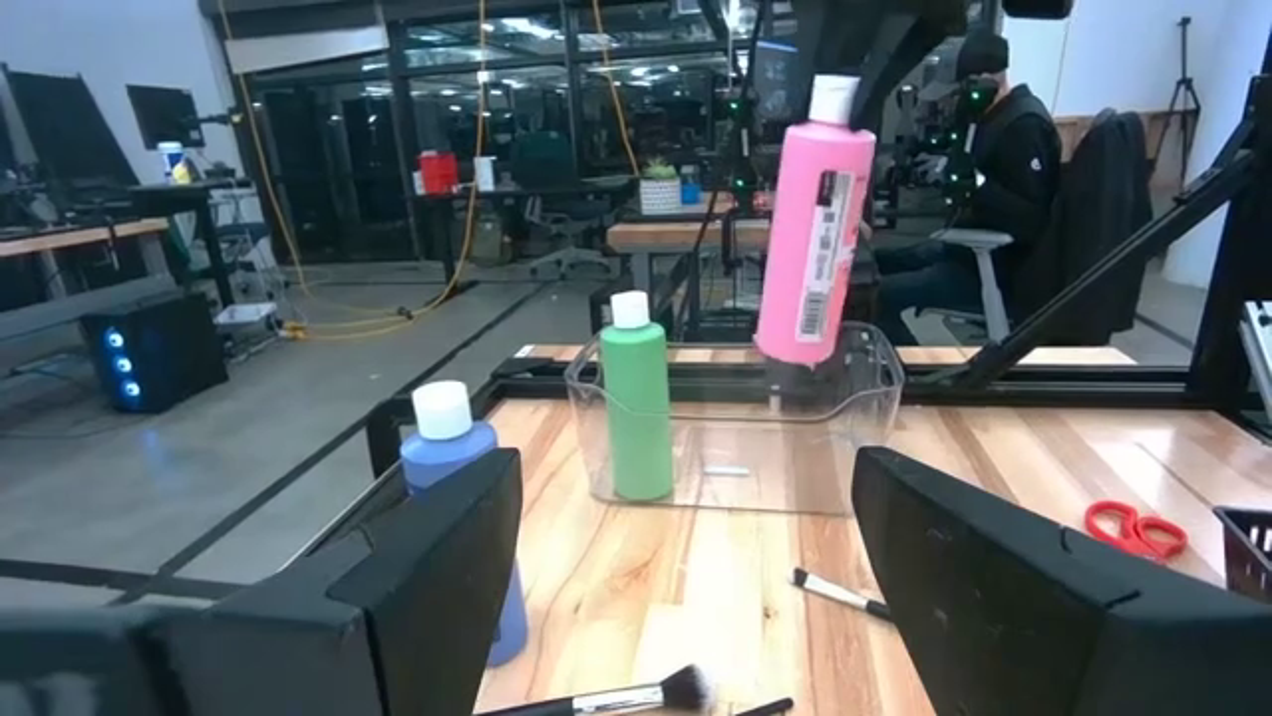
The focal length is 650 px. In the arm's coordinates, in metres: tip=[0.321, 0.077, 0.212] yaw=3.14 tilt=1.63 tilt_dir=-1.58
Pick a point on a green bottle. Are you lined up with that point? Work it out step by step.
Green bottle: pixel (636, 406)
Going straight down, the gripper lands: below the image
Gap right in the image ≈ -0.023 m
Gap up in the image ≈ 0.355 m
Image right, in the arm's axes = (cos(yaw), sin(yaw)) = (cos(3.14), sin(3.14)) = (-1.000, 0.002)
Image up, in the arm's axes = (-sin(yaw), cos(yaw)) = (-0.002, -1.000)
Move = gap right × image right + gap up × image up = -0.023 × (-1.000, 0.002) + 0.355 × (-0.002, -1.000) = (0.022, -0.355) m
New position = tip + move = (0.321, 0.077) + (0.022, -0.355) = (0.343, -0.278) m
Distance to move = √(0.022² + (-0.355)²) = 0.356 m
Lined up (within 0.02 m)? 0.356 ≥ 0.02, so no
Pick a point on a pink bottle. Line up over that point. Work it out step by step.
Pink bottle: pixel (815, 219)
Going straight down, the gripper lands: below the image
Gap right in the image ≈ 0.088 m
Gap up in the image ≈ 0.266 m
Image right, in the arm's axes = (cos(yaw), sin(yaw)) = (cos(3.14), sin(3.14)) = (-1.000, 0.002)
Image up, in the arm's axes = (-sin(yaw), cos(yaw)) = (-0.002, -1.000)
Move = gap right × image right + gap up × image up = 0.088 × (-1.000, 0.002) + 0.266 × (-0.002, -1.000) = (-0.089, -0.266) m
New position = tip + move = (0.321, 0.077) + (-0.089, -0.266) = (0.232, -0.189) m
Distance to move = √((-0.089)² + (-0.266)²) = 0.280 m
Lined up already (within 0.02 m)? 0.280 ≥ 0.02, so no
